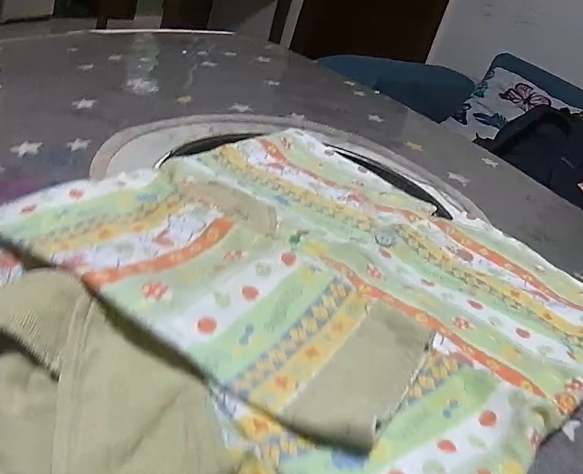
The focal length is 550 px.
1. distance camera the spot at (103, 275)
That's 9.1 inches.
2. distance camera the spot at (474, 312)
That's 12.2 inches.
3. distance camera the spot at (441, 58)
That's 89.3 inches.
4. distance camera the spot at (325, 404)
That's 8.2 inches.
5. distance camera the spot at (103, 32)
That's 31.6 inches.
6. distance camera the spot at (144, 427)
That's 7.1 inches.
